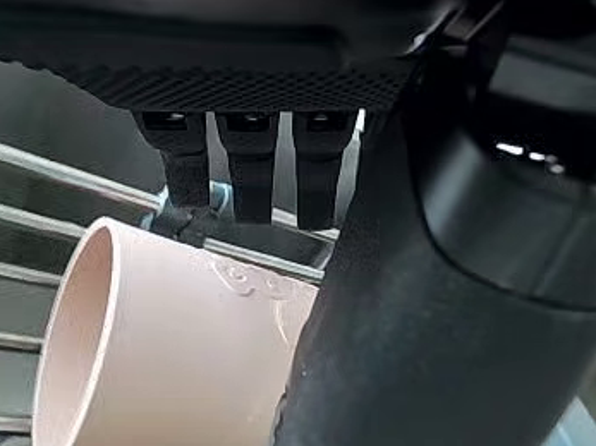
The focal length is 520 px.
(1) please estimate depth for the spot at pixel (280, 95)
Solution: roughly 9.4 cm
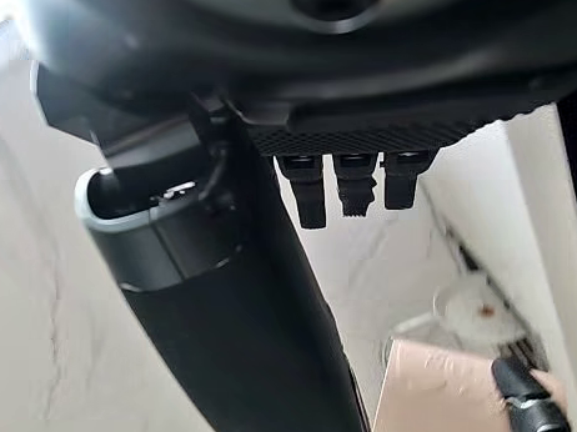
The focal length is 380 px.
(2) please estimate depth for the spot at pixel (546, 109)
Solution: roughly 31.0 cm
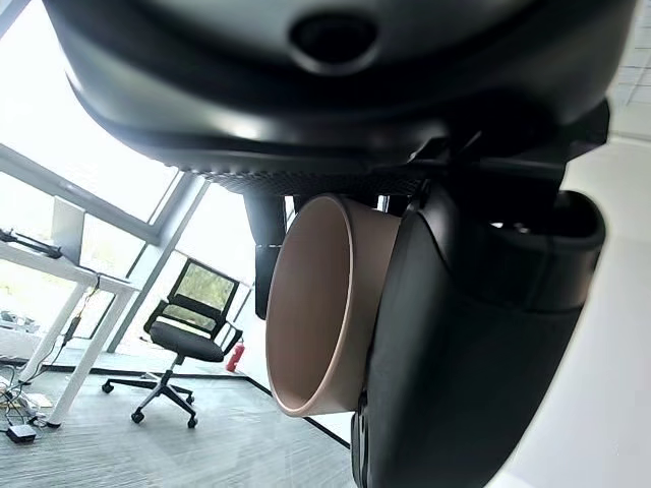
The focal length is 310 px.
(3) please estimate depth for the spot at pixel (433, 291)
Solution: roughly 6.0 cm
